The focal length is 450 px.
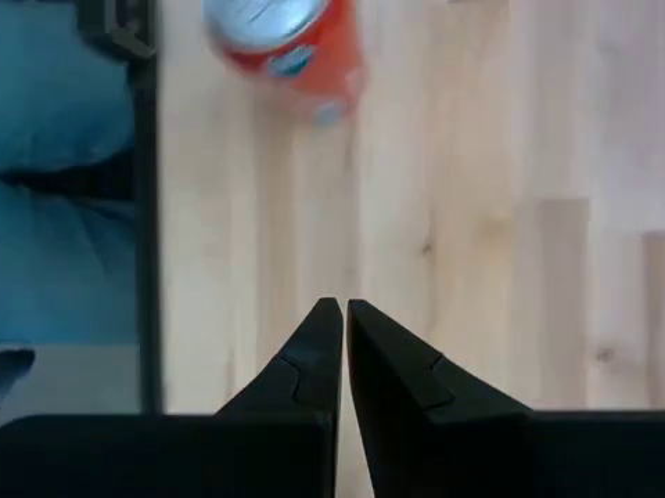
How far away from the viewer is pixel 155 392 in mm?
322

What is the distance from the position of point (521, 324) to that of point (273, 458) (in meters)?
0.275

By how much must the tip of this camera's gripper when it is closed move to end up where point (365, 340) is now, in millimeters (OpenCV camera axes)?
(1, -1, -27)

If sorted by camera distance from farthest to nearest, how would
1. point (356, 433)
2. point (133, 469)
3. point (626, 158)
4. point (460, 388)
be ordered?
point (356, 433) > point (626, 158) > point (460, 388) > point (133, 469)

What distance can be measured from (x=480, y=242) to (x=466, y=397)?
23.2 centimetres

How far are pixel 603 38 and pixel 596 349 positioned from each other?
0.183 m

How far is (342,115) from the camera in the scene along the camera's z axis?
11.05 inches

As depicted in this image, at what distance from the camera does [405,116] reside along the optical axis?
0.935 ft

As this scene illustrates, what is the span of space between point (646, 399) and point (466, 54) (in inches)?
9.12

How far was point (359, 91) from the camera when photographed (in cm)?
27.3

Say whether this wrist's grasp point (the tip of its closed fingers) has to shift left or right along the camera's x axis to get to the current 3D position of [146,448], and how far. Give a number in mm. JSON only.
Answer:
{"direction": "left", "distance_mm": 19}

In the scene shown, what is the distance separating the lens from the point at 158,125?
31.1 cm

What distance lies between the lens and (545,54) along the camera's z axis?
0.271 metres

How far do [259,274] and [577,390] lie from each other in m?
0.210

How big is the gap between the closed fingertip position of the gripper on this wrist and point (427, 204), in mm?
190

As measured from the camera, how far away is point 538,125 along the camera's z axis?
0.274 metres

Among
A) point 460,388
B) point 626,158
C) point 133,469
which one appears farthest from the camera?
point 626,158

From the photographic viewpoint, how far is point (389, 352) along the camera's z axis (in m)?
0.077

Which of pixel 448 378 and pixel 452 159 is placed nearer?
pixel 448 378

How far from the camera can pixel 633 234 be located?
0.269 metres

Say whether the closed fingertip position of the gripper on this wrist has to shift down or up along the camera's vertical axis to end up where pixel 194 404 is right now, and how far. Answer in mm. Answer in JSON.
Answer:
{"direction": "down", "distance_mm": 94}

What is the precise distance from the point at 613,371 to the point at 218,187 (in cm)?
27.3

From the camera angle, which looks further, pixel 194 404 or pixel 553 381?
pixel 194 404

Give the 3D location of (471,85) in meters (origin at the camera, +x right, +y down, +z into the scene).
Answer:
(0.085, -0.101, 0.278)

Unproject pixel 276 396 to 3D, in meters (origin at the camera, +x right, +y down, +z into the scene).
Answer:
(-0.008, 0.020, 0.062)

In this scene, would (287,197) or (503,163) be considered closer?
(503,163)

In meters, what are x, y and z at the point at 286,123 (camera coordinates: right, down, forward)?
(-0.031, -0.083, 0.297)
